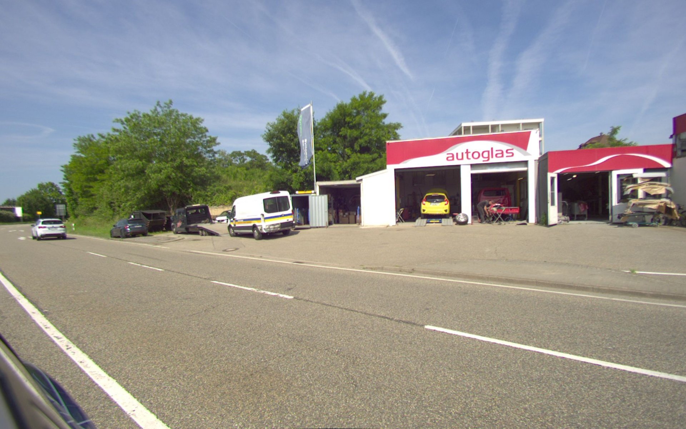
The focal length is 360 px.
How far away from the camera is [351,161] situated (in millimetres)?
30428

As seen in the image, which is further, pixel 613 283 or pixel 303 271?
pixel 303 271

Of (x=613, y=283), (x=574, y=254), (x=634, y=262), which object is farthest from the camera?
(x=574, y=254)

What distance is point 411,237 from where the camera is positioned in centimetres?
1662

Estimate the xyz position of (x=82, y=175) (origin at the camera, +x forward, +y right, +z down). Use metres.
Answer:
(46.88, -33.55, -4.80)

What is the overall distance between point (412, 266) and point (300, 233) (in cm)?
1187

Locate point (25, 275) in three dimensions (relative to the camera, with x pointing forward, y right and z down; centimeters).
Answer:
(1020, -894, 171)

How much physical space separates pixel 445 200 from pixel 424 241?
6532 mm

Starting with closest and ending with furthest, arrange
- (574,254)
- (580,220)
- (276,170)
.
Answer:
(574,254) < (580,220) < (276,170)

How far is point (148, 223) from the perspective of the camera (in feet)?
102

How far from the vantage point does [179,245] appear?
2131 centimetres

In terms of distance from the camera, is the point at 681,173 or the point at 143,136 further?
the point at 143,136

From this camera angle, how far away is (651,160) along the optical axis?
15.9 metres

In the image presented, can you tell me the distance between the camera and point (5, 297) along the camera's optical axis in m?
7.06

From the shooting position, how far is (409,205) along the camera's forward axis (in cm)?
2900

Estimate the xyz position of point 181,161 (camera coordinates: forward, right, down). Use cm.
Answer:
(3462, -1519, -490)

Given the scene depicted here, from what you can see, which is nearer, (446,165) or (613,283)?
(613,283)

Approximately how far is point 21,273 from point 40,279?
1934mm

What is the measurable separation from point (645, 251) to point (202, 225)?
88.1 feet

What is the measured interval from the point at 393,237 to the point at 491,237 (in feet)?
13.8

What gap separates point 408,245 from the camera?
1474cm

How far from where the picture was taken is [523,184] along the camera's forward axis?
22.6 meters

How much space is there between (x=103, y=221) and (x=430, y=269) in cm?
4469
